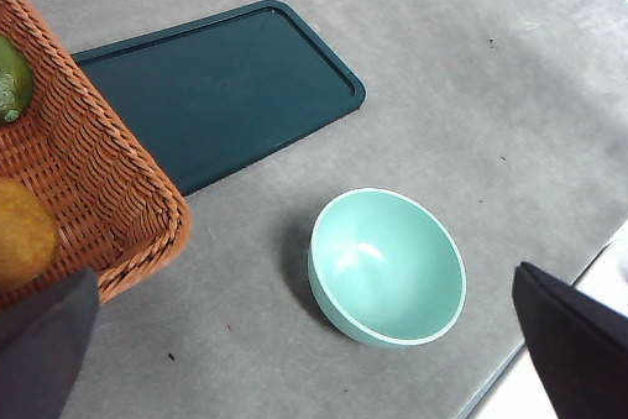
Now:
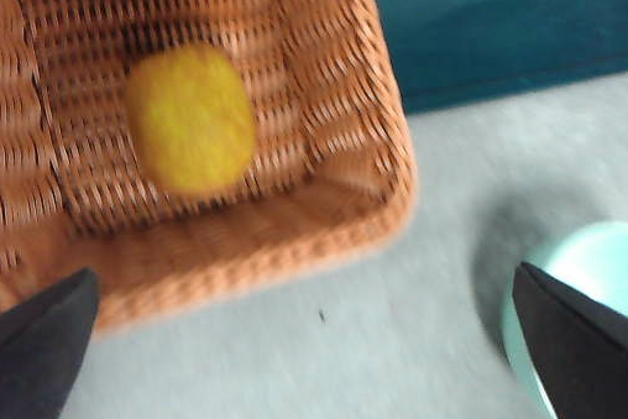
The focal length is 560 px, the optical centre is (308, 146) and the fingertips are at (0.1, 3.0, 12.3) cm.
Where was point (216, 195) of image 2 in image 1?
[36, 276]
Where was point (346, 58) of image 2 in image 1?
[109, 154]
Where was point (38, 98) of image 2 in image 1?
out of view
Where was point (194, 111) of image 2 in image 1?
out of view
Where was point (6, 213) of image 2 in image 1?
out of view
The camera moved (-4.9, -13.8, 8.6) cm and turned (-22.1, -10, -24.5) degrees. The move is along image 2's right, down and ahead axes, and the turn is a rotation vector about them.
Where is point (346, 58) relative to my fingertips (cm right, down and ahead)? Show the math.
In image 1: (109, 154)
Lens distortion: small
Corrected for the turn = (109, 154) rotated by (22.1, 10, 24.5) degrees = (261, -131)
Disparity in y = -131 − 58 = -189 px
Pixels from centre = -131 − 146 = -277 px
Depth = (focal length × move down − pixels from centre × move ahead) ÷ disparity = (560 × (-13.8) − (-277) × 8.6) ÷ (-189) = (-7728 − (-2382.2)) ÷ (-189) = -5345.8 ÷ (-189) = 28.3 cm
Right of the camera = (x − centre x) × depth ÷ focal length = (346 − 308) × 28.3 ÷ 560 = 1.9 cm
Down from the camera = (y − centre y) × depth ÷ focal length = (58 − 146) × 28.3 ÷ 560 = -4.4 cm
From the fingertips = (right, down, depth) − fingertips = (1.9, -4.4, 28.3) − (0.1, 3.0, 12.3) = (1.8, -7.4, 16.0) cm
Between the fingers? no
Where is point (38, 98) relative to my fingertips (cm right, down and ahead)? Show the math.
In image 1: out of view, so can't triangulate
Depth by eye ≈ 27.3 cm
Right of the camera = (x − centre x) × depth ÷ focal length = (38 − 308) × 27.3 ÷ 560 = -13.2 cm
Down from the camera = (y − centre y) × depth ÷ focal length = (98 − 146) × 27.3 ÷ 560 = -2.3 cm
From the fingertips = (right, down, depth) − fingertips = (-13.2, -2.3, 27.3) − (0.1, 3.0, 12.3) = (-13.3, -5.3, 15.0) cm
Between the fingers? no
